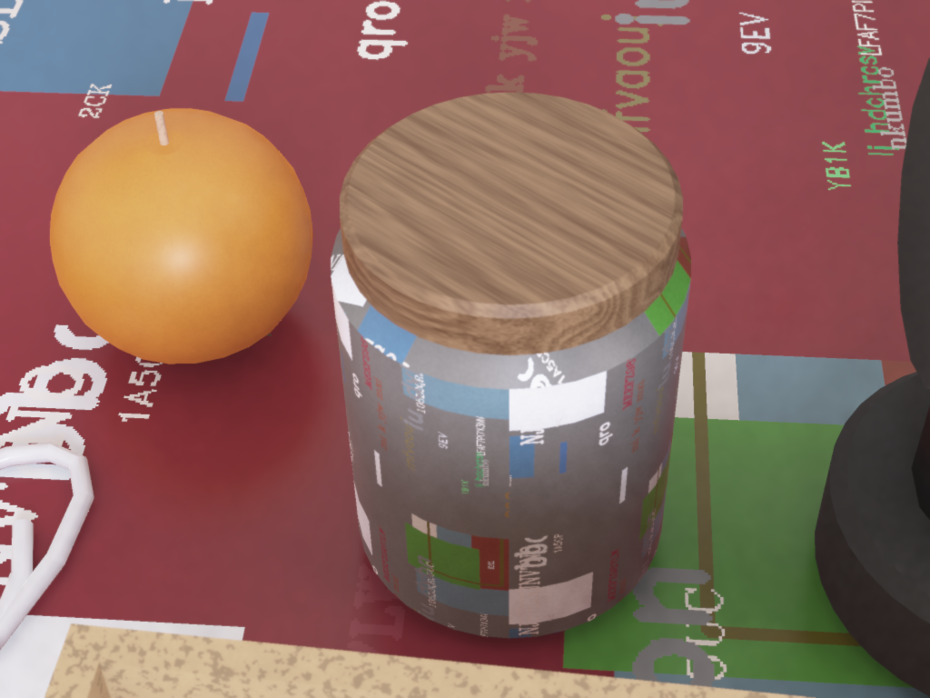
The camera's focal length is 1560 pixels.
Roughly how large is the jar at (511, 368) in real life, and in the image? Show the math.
Physical size ≈ 13.8 cm
Edges: (511, 92), (511, 637)
Apparent size = 637 - 92 = 545 px
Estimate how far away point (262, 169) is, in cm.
44.5
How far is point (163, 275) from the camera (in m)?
0.430
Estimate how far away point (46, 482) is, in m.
0.447
